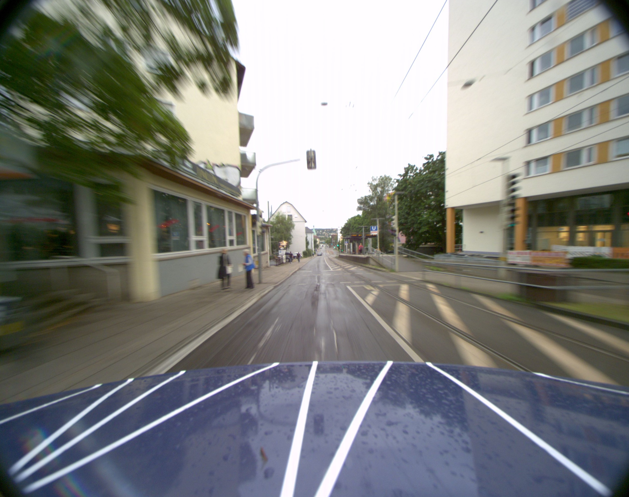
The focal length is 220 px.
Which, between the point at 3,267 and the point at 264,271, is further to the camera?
the point at 264,271

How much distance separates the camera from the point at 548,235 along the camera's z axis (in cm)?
2152

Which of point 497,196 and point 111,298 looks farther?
point 497,196

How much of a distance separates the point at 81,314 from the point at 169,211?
14.2 ft

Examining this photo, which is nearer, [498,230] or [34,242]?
[34,242]

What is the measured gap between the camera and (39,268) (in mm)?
5685

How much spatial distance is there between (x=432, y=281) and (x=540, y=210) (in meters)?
18.2

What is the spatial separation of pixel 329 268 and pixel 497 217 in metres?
18.6

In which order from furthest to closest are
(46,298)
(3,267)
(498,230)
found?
1. (498,230)
2. (46,298)
3. (3,267)

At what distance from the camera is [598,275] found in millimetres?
11515

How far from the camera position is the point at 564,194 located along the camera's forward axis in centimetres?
1674

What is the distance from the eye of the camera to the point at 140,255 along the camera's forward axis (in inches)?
249

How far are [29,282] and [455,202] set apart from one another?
1183 inches

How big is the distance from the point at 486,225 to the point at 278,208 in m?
52.5

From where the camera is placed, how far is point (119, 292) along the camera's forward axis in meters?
6.21

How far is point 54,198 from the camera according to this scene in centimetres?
266

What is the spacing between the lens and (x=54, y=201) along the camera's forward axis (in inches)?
106

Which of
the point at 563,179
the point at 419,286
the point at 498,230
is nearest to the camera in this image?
the point at 419,286

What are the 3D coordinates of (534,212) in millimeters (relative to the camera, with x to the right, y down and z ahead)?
(20474, -3548, 20624)

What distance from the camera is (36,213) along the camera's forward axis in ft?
19.3

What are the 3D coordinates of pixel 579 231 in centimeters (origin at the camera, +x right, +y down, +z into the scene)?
(2192, -160, 1837)

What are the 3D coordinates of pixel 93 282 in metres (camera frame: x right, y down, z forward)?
(-6.03, 0.85, 5.99)

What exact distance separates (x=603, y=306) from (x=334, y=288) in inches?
326
